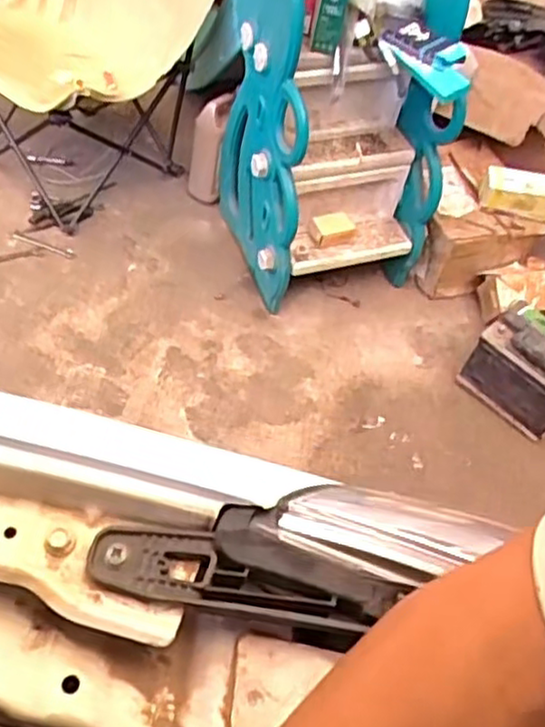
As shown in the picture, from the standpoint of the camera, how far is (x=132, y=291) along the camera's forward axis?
1846 millimetres

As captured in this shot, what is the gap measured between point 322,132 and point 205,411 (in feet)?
2.38

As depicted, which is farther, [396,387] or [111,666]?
[396,387]

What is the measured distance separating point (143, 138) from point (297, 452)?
116.3cm

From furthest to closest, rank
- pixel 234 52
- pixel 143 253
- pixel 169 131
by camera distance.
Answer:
pixel 169 131 > pixel 143 253 > pixel 234 52

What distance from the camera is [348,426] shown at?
1.64 metres

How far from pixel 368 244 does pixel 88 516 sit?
60.44 inches

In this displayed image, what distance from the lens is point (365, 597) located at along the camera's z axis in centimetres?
31.8

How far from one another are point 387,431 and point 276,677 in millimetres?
1353

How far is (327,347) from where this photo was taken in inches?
70.26

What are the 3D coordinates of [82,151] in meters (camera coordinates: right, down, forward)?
(-0.590, -0.659, 2.093)

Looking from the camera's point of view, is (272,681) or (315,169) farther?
(315,169)

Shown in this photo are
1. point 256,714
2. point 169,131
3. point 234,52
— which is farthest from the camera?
point 169,131

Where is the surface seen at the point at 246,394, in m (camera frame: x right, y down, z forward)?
(-0.062, 0.073, 1.641)

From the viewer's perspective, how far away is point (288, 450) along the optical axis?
1564mm

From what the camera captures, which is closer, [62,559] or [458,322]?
[62,559]

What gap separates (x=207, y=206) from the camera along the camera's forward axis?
6.717 feet

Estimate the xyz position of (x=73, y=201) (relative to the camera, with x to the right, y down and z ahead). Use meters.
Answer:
(-0.578, -0.471, 1.957)

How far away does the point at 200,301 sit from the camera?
1.85 metres

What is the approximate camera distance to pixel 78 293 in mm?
1794

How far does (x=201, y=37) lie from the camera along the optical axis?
1.70 metres

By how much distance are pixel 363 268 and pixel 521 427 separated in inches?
22.42

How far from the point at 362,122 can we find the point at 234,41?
378mm
